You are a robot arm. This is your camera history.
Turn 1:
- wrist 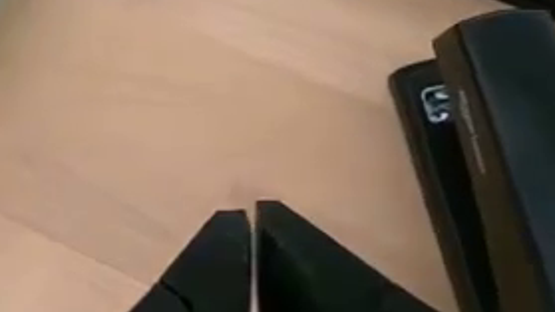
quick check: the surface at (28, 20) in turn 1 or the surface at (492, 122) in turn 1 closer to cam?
The surface at (492, 122) in turn 1.
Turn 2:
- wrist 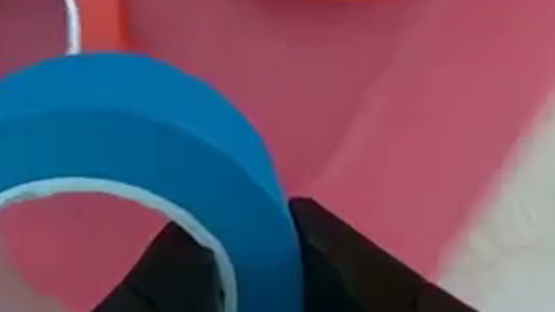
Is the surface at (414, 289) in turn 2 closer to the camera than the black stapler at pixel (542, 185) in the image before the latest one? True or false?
True.
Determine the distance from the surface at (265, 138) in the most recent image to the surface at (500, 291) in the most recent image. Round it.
8 cm.
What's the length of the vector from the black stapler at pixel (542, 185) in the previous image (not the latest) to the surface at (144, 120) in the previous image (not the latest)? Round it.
13 cm.
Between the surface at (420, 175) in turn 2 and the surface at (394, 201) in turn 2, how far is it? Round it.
1 cm.
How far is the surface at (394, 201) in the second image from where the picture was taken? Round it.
18 cm.
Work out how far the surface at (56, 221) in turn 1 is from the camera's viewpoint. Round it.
22 cm.
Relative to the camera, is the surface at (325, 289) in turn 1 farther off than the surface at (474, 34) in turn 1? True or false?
False.
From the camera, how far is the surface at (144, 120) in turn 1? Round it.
23 cm.
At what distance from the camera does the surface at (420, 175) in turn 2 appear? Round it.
18 cm.
